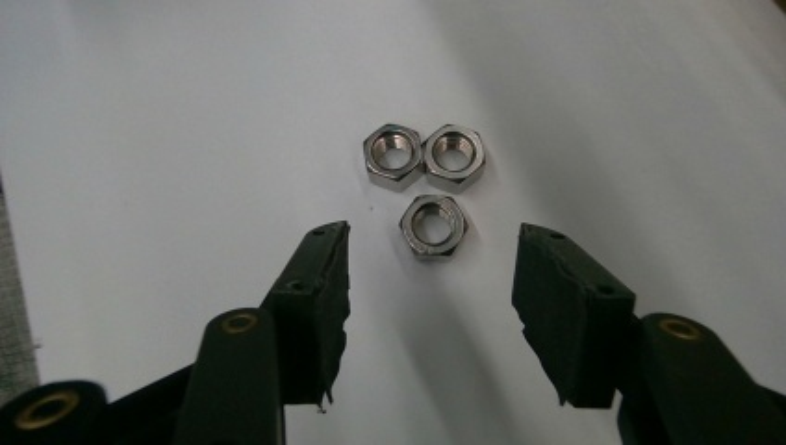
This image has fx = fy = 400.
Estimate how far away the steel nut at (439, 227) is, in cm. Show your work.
Real size ≈ 2.3 cm
Endpoints: (401, 227), (468, 227)
Size in the image = 468 − 401 = 67 px
Distance from the camera = focal length × real size ÷ size in the image = 400 × 2.3 ÷ 67 = 13.7 cm
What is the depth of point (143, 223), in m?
0.16
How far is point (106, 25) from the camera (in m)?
0.19
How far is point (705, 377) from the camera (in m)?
0.06
